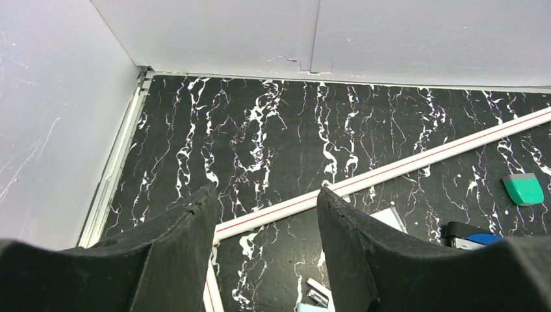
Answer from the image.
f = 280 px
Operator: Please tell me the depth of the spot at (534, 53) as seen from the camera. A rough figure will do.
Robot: 20 in.
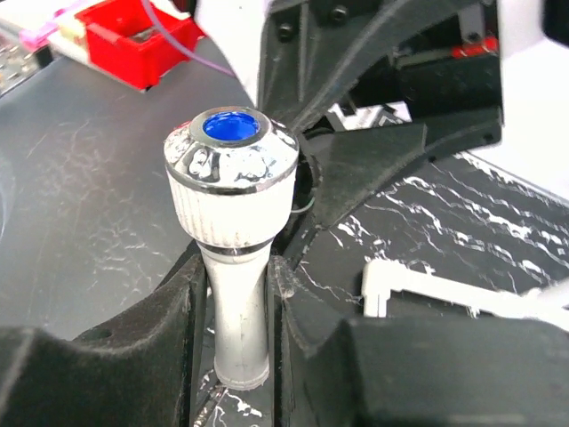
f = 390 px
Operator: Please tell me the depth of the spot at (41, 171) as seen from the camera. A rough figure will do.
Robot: 20 in.
